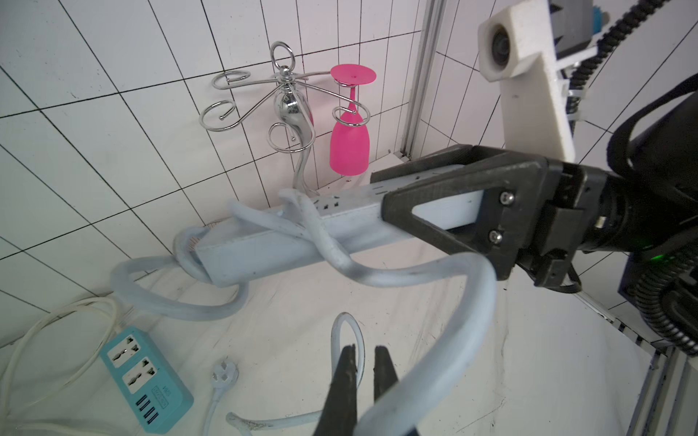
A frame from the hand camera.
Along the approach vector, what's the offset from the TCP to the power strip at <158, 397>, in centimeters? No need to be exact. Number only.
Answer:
13
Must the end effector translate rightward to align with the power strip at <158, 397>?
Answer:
no
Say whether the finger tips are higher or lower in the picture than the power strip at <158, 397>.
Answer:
higher
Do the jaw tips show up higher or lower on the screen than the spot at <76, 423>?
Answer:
higher
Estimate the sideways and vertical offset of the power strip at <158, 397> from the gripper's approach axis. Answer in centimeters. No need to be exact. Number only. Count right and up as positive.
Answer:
(-28, -27)
